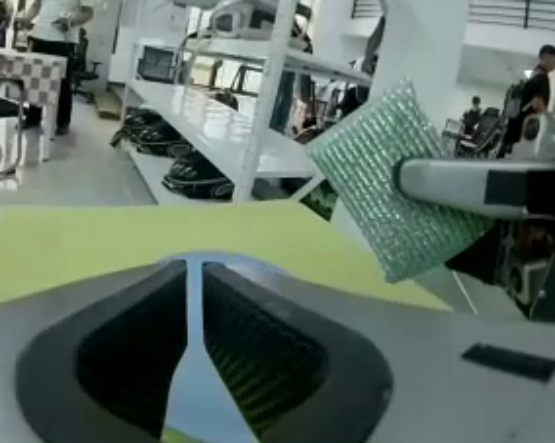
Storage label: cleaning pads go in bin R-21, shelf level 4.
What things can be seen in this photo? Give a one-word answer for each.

Pad, gripper, shelves, people, chairs, table

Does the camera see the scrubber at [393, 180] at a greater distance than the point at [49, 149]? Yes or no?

no

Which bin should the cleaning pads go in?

The cleaning pads should go in bin R-21.

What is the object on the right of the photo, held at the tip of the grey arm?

It is a green, shiny, textured pad that looks like a scrubber.

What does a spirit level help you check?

It helps you check whether a surface is perfectly horizontal or vertical.

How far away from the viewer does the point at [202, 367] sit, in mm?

The point at [202, 367] sits 308 millimetres from the camera.

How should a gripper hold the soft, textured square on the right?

Pinch it gently but firmly

